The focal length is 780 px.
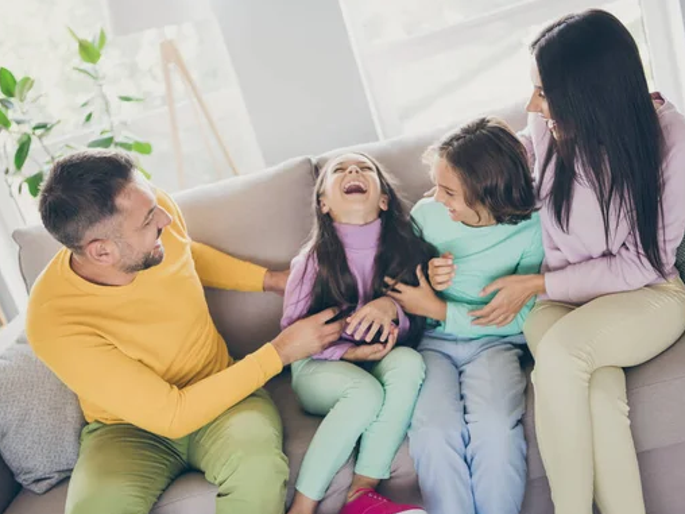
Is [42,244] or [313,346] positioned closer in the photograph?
[313,346]

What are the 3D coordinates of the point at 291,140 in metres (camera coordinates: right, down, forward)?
(-0.19, -0.43, 2.90)

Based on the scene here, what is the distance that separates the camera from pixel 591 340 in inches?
62.0

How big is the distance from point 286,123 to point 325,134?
0.15 meters

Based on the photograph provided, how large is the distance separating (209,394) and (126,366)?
19 centimetres

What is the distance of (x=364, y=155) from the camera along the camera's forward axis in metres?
2.05

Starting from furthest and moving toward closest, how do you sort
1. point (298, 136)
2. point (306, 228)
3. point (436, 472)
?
point (298, 136) > point (306, 228) > point (436, 472)

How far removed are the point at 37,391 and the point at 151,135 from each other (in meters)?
1.55

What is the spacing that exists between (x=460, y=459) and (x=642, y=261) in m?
0.58

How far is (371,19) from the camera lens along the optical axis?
2959 mm

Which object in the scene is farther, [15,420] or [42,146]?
[42,146]

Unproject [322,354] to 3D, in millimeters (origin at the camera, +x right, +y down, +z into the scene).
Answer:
(-47, 232, 1872)

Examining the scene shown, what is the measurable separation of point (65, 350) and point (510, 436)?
3.12 feet

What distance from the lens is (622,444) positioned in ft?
4.95

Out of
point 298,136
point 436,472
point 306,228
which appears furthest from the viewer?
point 298,136

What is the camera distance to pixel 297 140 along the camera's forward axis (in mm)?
2898

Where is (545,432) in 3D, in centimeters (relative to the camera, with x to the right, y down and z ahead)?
(40, 35, 155)

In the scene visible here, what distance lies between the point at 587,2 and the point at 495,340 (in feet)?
5.39

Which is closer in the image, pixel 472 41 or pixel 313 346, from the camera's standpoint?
pixel 313 346

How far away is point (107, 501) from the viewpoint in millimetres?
1610

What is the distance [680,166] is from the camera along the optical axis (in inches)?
63.7

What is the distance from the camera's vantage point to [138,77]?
3.11 metres

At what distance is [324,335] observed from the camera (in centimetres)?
181
